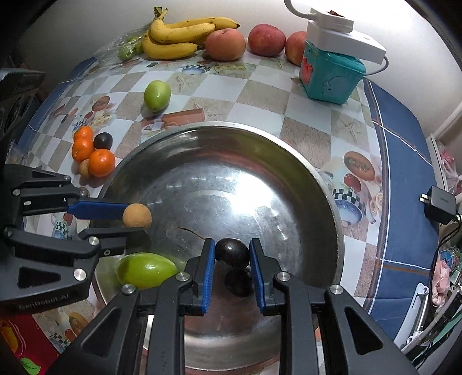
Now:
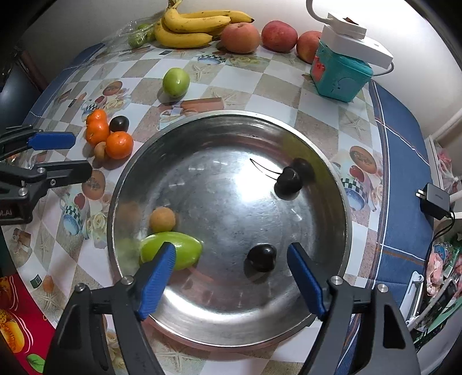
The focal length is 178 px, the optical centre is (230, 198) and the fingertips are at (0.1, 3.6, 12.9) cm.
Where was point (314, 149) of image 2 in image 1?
[298, 158]
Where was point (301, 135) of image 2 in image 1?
[283, 143]
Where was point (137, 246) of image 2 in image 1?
[116, 266]
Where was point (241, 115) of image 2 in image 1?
[218, 127]
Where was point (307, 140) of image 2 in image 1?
[290, 149]
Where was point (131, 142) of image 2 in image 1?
[112, 160]
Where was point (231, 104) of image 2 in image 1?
[212, 115]
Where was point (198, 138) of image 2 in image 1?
[175, 154]
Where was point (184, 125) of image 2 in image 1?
[159, 140]
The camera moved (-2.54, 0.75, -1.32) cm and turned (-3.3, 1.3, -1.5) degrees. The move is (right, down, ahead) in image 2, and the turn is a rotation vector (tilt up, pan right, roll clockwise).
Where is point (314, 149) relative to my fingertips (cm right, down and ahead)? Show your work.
In image 1: (298, 158)
Lens distortion: too large to triangulate
Depth by eye ≈ 16.1 cm
Right of the camera ≈ 8.6 cm
Down from the camera ≈ -5.0 cm
Offset = (right, down, depth) − fingertips = (8.6, -5.0, 16.1) − (0.1, 3.6, 12.9) = (8.5, -8.6, 3.2) cm
Would closing now pinch that exact spot? no
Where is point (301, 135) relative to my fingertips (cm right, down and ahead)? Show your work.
In image 1: (283, 143)
Lens distortion: too large to triangulate
Depth by eye ≈ 16.6 cm
Right of the camera ≈ 7.4 cm
Down from the camera ≈ -6.6 cm
Offset = (right, down, depth) − fingertips = (7.4, -6.6, 16.6) − (0.1, 3.6, 12.9) = (7.3, -10.2, 3.7) cm
Would closing now pinch that exact spot? no
